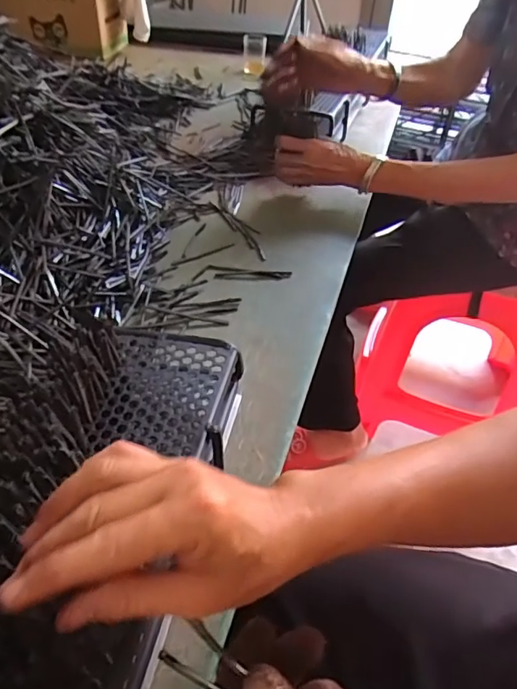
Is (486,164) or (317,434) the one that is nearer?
(486,164)

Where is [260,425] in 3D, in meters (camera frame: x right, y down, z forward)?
(0.002, 0.075, 0.481)

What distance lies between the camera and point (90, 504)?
0.23m

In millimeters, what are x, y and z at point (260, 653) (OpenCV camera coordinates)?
(1, 164, 278)

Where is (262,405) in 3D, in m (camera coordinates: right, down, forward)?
(0.004, 0.059, 0.500)

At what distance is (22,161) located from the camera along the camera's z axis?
59.2 centimetres

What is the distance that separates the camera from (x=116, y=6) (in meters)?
1.30

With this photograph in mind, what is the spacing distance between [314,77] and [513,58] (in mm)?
303

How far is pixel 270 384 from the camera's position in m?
0.52

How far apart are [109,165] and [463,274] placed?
59.9cm

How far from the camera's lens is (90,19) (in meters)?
1.35

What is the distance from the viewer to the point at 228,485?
0.848 feet

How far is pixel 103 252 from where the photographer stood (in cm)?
62.4

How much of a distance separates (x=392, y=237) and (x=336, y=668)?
674 millimetres

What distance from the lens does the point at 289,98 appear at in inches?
31.96

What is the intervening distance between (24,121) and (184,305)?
1.002ft

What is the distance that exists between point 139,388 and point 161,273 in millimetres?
284

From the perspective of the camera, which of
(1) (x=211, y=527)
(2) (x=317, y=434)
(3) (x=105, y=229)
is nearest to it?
(1) (x=211, y=527)

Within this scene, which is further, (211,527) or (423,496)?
(423,496)

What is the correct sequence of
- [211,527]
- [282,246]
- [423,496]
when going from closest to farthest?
[211,527], [423,496], [282,246]

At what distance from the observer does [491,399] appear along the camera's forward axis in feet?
4.50

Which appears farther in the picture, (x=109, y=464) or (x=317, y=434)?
(x=317, y=434)

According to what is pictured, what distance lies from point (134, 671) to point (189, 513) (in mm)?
134
